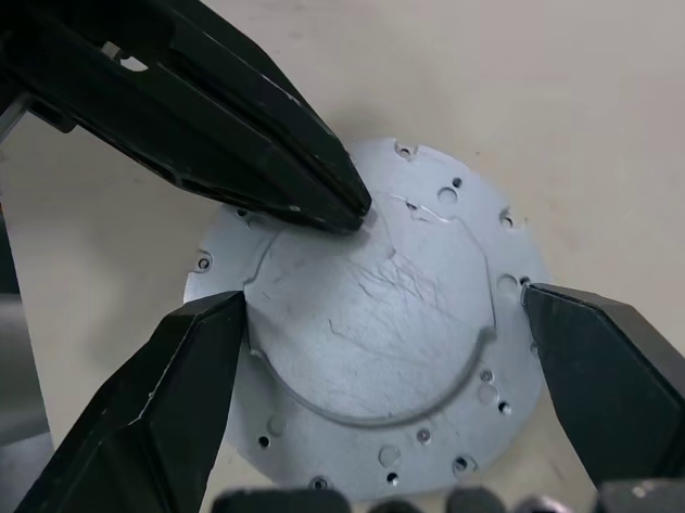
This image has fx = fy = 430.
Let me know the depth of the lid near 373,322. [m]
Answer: 0.097
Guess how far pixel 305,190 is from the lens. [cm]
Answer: 9.1
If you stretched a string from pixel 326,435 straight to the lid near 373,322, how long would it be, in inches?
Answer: 1.1
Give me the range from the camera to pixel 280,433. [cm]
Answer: 9.4
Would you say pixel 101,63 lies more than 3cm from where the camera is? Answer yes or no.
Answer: Yes
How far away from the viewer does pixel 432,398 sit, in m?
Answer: 0.095
